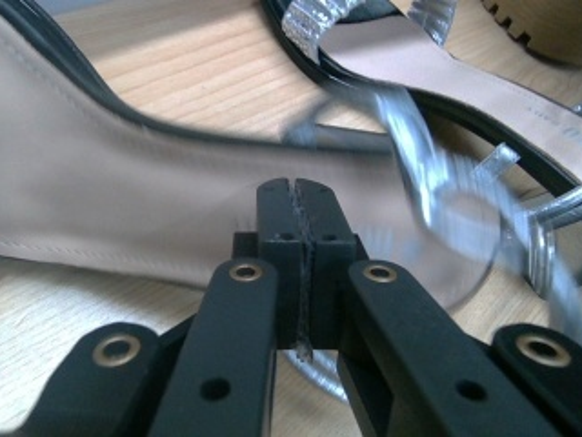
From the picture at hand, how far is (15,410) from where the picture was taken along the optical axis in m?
0.114

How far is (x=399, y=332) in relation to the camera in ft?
0.205

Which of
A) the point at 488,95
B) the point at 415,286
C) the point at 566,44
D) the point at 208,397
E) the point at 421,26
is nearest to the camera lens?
the point at 208,397

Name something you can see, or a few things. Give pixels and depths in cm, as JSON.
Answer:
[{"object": "thin silver strap", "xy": [317, 374], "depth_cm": 14.4}]

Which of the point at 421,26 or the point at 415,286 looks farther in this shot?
the point at 421,26

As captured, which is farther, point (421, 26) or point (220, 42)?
point (421, 26)

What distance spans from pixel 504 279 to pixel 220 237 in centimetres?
13.5

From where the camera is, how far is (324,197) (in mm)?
110

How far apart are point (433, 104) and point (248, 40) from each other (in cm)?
10.9

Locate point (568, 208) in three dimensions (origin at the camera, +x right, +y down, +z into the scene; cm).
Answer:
(9.6, -0.3, 14.2)

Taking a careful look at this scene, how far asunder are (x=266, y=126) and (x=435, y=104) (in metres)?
0.086

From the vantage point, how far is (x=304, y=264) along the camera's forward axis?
86 millimetres

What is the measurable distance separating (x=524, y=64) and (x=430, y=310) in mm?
297

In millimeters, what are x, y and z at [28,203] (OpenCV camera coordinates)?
(-93, -6, 134)

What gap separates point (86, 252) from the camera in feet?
0.445

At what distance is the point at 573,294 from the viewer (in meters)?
0.189

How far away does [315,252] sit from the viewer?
3.32 inches

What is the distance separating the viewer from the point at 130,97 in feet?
0.603
